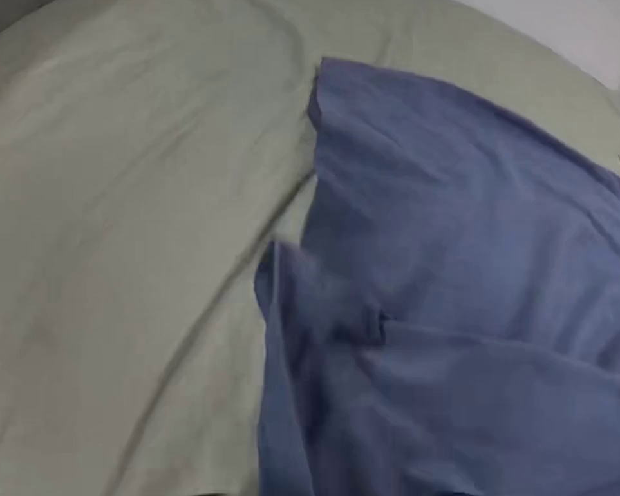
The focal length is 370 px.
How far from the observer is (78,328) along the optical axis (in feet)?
0.446

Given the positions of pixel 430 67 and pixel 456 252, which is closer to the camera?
pixel 456 252

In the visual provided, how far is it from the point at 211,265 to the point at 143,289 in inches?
1.27

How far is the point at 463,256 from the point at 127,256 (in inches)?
7.07

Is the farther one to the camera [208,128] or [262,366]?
[208,128]

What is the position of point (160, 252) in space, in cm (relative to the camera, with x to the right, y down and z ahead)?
(-6.9, -0.1, 16.4)

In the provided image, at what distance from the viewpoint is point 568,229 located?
0.247 meters

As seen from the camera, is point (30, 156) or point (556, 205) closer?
point (30, 156)

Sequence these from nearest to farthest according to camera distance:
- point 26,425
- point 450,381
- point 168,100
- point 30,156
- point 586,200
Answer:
point 26,425
point 450,381
point 30,156
point 168,100
point 586,200

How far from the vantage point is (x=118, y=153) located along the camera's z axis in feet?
0.663

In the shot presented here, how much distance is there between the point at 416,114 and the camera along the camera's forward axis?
0.911 feet

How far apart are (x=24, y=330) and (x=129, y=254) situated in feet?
0.200

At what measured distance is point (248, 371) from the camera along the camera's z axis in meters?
0.140

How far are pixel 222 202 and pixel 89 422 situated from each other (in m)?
0.121

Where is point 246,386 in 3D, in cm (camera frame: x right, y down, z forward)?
(-2.6, 5.4, 13.6)

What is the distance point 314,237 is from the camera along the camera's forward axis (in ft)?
0.616

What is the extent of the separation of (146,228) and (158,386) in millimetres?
80

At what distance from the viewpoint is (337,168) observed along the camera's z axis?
220 millimetres

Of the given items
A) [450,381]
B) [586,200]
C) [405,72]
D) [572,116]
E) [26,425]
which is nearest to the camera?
[26,425]

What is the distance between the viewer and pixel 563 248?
0.231m

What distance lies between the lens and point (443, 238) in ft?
0.683

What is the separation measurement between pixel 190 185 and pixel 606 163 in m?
0.478

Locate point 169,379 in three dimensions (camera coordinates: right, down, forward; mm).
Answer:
(-56, 49, 132)
